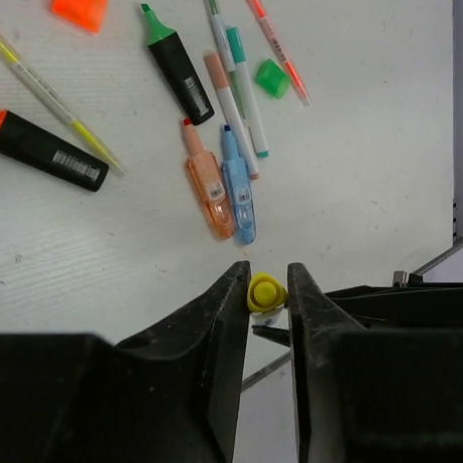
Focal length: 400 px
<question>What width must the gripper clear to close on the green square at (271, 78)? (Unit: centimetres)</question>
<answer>3.6</answer>
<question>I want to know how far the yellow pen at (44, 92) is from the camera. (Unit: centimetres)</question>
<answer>26.8</answer>
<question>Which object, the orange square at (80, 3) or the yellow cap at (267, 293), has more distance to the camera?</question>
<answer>orange square</answer>
